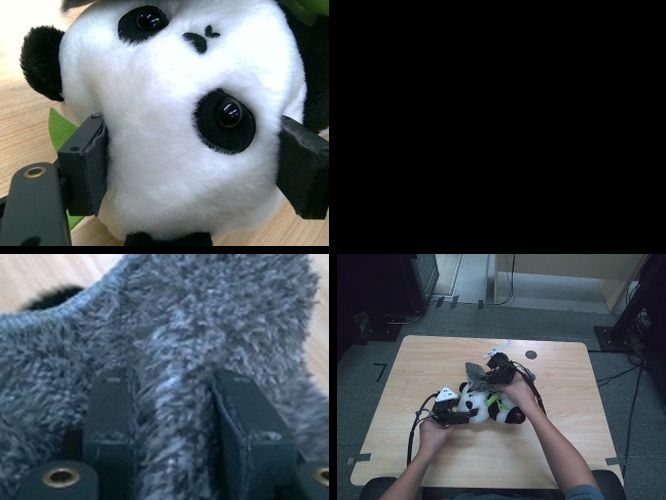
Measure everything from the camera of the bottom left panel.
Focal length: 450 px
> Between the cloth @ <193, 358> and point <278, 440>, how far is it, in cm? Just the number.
3.3
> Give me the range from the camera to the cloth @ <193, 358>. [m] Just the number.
0.101
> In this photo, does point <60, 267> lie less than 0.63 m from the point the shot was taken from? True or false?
true
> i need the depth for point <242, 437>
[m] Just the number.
0.078
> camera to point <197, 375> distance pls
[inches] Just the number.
3.8
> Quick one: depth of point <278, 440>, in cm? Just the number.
7.5
